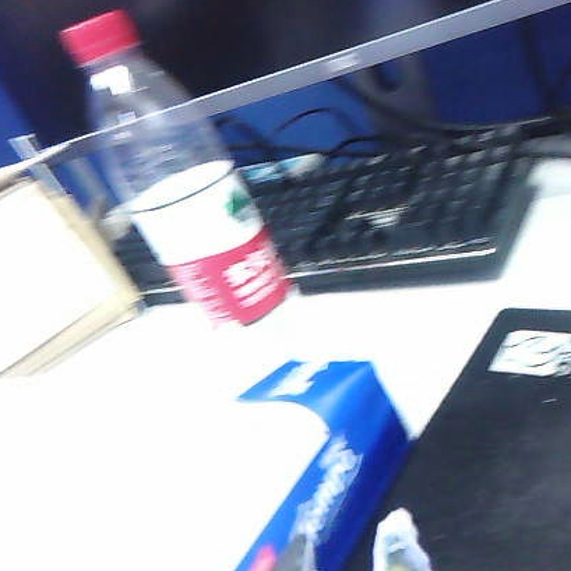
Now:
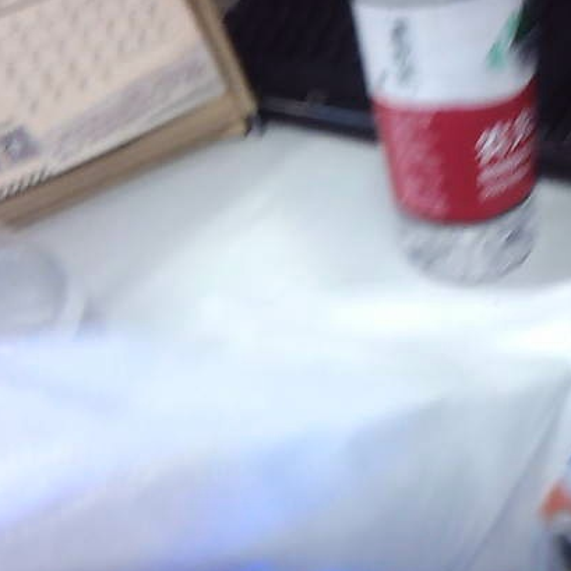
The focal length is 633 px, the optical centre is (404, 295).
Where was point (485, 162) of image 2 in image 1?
[237, 285]
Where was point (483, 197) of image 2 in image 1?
[245, 306]
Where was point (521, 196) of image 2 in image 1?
[277, 301]
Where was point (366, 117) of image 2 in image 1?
hidden
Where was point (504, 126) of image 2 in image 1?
[243, 262]
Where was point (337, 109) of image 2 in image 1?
hidden
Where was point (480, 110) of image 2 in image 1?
[223, 257]
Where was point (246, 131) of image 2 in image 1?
[136, 314]
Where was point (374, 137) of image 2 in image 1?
hidden
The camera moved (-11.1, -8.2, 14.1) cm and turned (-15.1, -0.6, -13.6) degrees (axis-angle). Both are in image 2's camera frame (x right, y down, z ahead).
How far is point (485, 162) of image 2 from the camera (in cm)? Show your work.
In image 1: (237, 285)
Lens distortion: small
With the camera's turn undone = (237, 285) rotated by (15.1, 0.6, 13.6) degrees = (264, 74)
Shift in x = 264 − 485 = -221 px
Pixels from centre = 264 − 404 = -140 px
Depth = (focal length × move right − pixels from centre × move ahead) / shift = (633 × (-11.1) − (-140) × 14.1) / (-221) = (-7026.3 − (-1974)) / (-221) = -5052.3 / (-221) = 22.9 cm
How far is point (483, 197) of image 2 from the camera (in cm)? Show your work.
In image 1: (245, 306)
Lens distortion: small
With the camera's turn undone = (245, 306) rotated by (15.1, 0.6, 13.6) degrees = (268, 99)
Shift in x = 268 − 483 = -215 px
Pixels from centre = 268 − 404 = -136 px
Depth = (focal length × move right − pixels from centre × move ahead) / shift = (633 × (-11.1) − (-136) × 14.1) / (-215) = (-7026.3 − (-1917.6)) / (-215) = -5108.7 / (-215) = 23.8 cm
